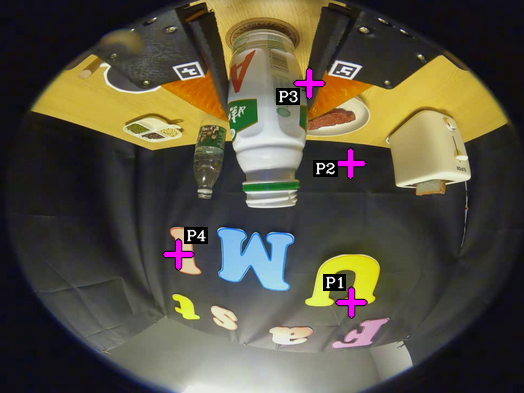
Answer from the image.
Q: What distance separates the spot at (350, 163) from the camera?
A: 62.5 cm
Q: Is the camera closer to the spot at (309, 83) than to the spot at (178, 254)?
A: Yep
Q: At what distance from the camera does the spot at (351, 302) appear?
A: 59.5 cm
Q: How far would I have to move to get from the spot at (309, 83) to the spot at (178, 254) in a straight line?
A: 99.2 cm
